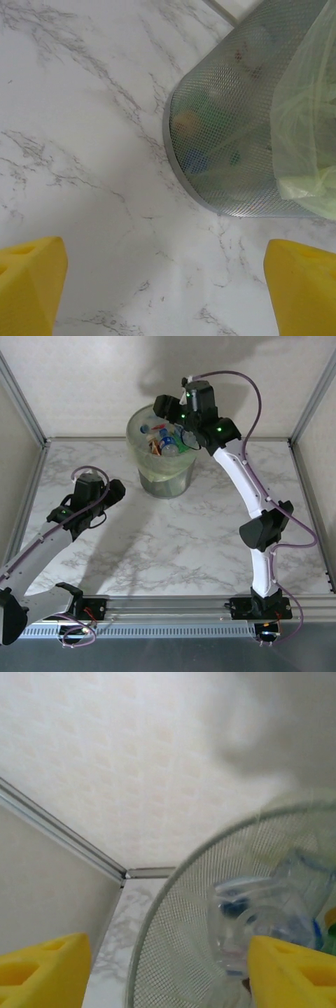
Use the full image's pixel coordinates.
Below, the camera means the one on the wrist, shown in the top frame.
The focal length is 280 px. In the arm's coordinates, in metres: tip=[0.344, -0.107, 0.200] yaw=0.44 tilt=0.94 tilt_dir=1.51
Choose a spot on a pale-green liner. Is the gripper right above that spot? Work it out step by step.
Pale-green liner: pixel (318, 105)
Where the gripper would land: (51, 245)
Gap right in the picture ≈ 0.106 m
Gap up in the picture ≈ 0.086 m
Picture right, in the arm's axes = (cos(yaw), sin(yaw)) = (cos(0.44), sin(0.44)) = (0.905, 0.426)
Picture up, in the arm's axes = (-sin(yaw), cos(yaw)) = (-0.426, 0.905)
Move = gap right × picture right + gap up × picture up = 0.106 × (0.905, 0.426) + 0.086 × (-0.426, 0.905) = (0.059, 0.123) m
New position = tip + move = (0.344, -0.107) + (0.059, 0.123) = (0.403, 0.016) m
Distance to move = √(0.059² + 0.123²) = 0.136 m
Lined up (within 0.02 m)? 0.136 ≥ 0.02, so no
